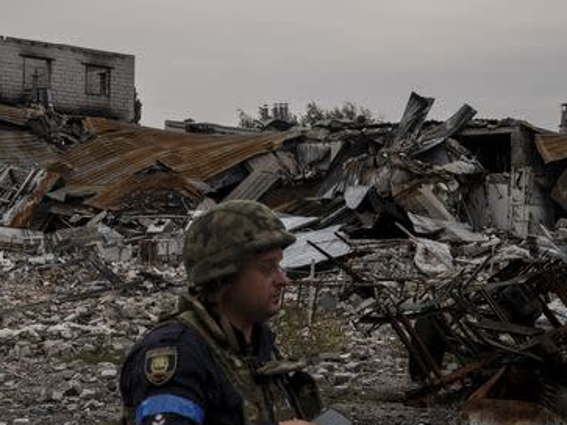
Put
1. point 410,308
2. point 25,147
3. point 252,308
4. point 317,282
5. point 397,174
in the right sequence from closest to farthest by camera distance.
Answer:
point 252,308 < point 410,308 < point 317,282 < point 397,174 < point 25,147

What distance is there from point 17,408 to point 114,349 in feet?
9.83

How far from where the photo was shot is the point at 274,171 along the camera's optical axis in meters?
25.4

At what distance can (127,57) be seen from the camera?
38.9 m

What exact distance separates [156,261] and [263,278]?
733 inches

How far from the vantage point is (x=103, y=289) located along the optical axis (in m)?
17.4

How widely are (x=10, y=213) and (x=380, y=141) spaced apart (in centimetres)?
965

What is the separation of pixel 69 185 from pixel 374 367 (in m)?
17.4

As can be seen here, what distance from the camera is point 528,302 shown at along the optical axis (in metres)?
8.01

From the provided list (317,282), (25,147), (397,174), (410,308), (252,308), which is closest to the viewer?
(252,308)

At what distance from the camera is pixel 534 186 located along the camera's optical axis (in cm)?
2230

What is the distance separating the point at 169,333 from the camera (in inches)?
87.1

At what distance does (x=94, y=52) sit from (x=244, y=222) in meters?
36.7

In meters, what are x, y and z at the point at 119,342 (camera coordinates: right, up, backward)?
(-1.90, -1.51, -12.23)

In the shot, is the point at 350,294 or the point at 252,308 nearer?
the point at 252,308

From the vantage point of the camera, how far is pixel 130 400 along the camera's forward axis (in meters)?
2.25

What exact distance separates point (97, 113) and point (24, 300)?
868 inches

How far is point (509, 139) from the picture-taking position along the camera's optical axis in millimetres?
23060

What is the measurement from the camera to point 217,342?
89.6 inches

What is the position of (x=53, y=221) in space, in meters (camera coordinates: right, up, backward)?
(-5.61, -0.22, -25.99)

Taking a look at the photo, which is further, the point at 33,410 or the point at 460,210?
the point at 460,210

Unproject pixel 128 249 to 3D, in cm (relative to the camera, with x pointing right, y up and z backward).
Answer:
(-314, -75, -2150)

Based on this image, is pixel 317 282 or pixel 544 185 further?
pixel 544 185
